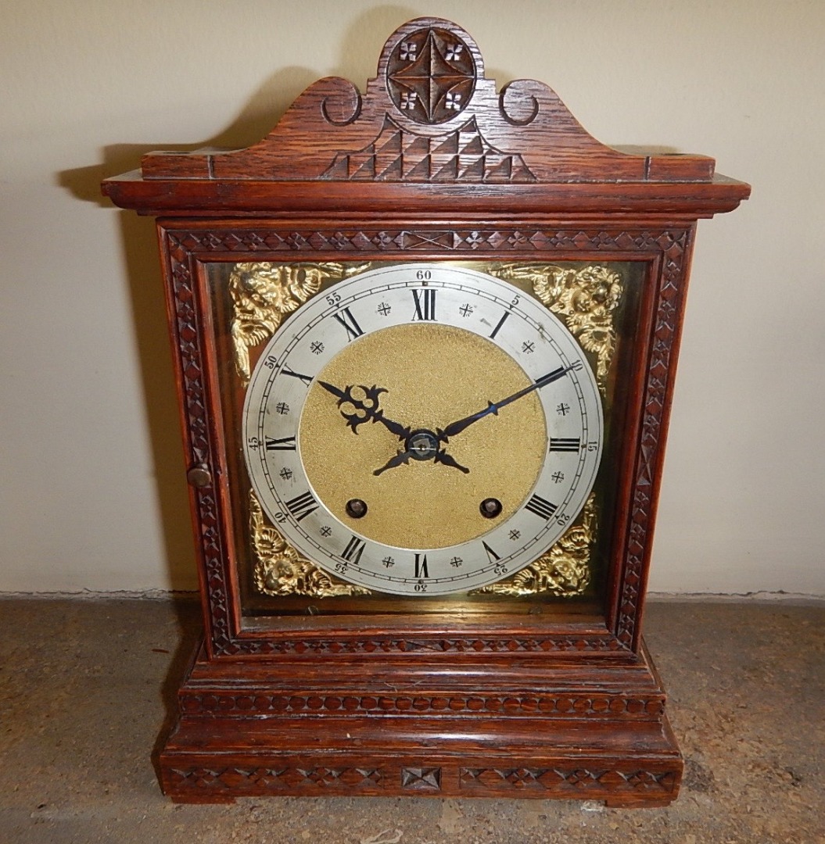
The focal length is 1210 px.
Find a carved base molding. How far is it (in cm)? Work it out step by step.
Pixel: (399, 746)
Opposite edges: (171, 734), (674, 742)
Apparent size = sqrt((674 - 171)^2 + (742 - 734)^2) = 503 px
Physical size ≈ 26.2 cm
Distance = focal length * physical size / apparent size = 1210 * 26.2 / 503 = 63.0 cm
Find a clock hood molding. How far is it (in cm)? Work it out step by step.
Pixel: (427, 149)
Opposite edges: (108, 180), (747, 185)
Apparent size = sqrt((747 - 108)^2 + (185 - 180)^2) = 639 px
Physical size ≈ 27.9 cm
Distance = focal length * physical size / apparent size = 1210 * 27.9 / 639 = 52.8 cm
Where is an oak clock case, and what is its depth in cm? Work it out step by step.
Pixel: (423, 437)
Opposite edges: (417, 792), (429, 18)
Apparent size = sqrt((429 - 417)^2 + (792 - 18)^2) = 774 px
Physical size ≈ 37.8 cm
Distance = focal length * physical size / apparent size = 1210 * 37.8 / 774 = 59.1 cm
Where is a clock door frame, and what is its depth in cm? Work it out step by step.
Pixel: (425, 244)
Opposite edges: (180, 404), (665, 421)
Apparent size = sqrt((665 - 180)^2 + (421 - 404)^2) = 485 px
Physical size ≈ 23.0 cm
Distance = focal length * physical size / apparent size = 1210 * 23.0 / 485 = 57.4 cm
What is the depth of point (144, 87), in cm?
66.1
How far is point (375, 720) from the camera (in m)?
0.633
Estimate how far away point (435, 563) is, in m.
0.619
